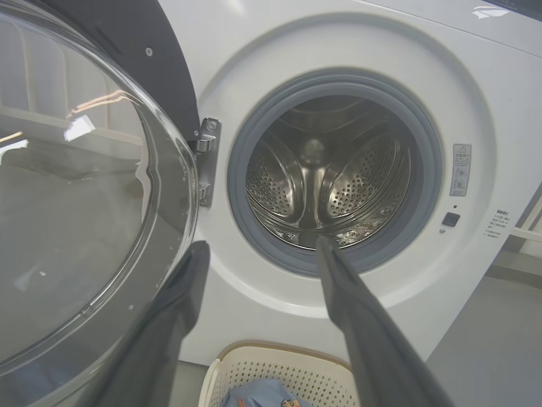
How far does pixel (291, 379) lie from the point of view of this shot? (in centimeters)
In this image, the depth of pixel (291, 379) is roughly 55 centimeters.

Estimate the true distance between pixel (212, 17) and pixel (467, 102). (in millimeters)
The 3D distance between pixel (212, 17) and pixel (467, 102) comes to 345 millimeters.

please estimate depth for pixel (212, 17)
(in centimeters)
Pixel (212, 17) sits 33 centimeters from the camera.

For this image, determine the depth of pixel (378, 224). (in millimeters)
Along the camera's viewing axis, pixel (378, 224) is 485 millimeters out.

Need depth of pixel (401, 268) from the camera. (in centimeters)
Pixel (401, 268) lies at roughly 48 centimeters from the camera.

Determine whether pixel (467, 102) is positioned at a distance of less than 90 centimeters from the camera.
yes

